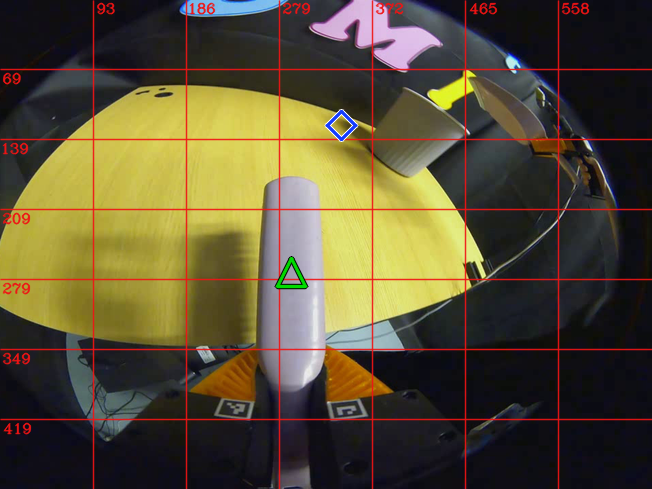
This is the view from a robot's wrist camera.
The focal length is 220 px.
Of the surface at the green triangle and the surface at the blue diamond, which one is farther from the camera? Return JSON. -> {"answer": "surface at the blue diamond"}
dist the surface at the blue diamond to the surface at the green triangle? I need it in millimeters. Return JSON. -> {"answer_mm": 590}
